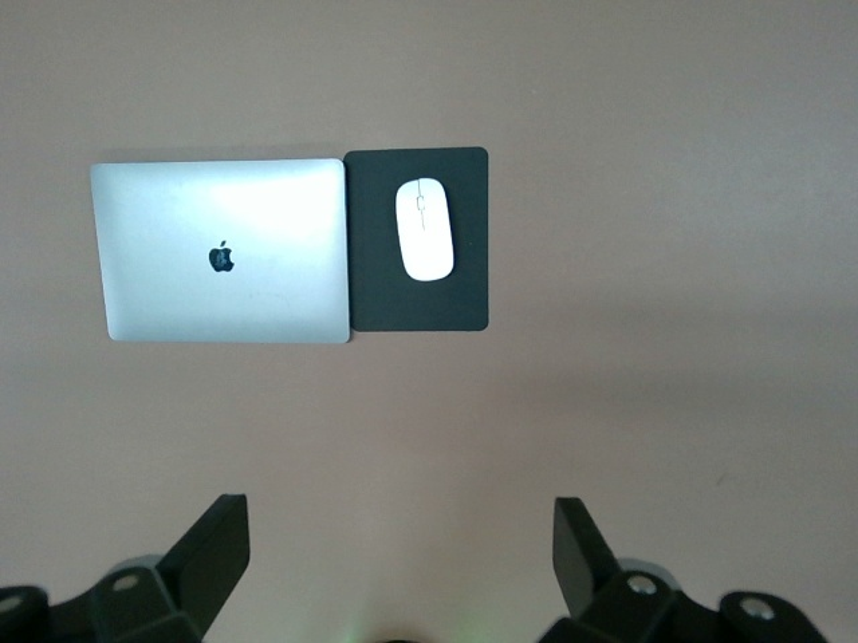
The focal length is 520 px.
- Do you know how wide the silver laptop at x=221, y=251 is? Reply in plain English.
- 20.9 cm or so.
- Please work out how wide the mouse at x=421, y=197 is. Reply in plain English.
- Probably around 5.7 cm.
- Quick question, how long is the silver laptop at x=221, y=251? Reply in plain English.
- I'd guess 30.4 cm.
